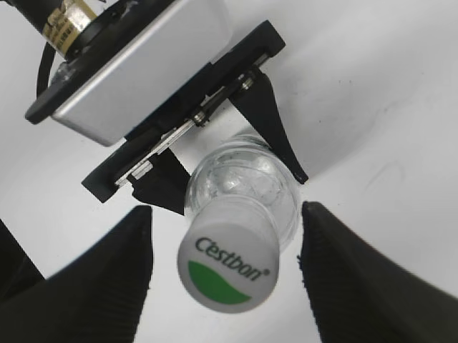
If the camera's axes are x forward, y right, z up, what are the coordinates of the bottle relative to the camera, in cm? Answer: (11.6, 0.4, -1.6)
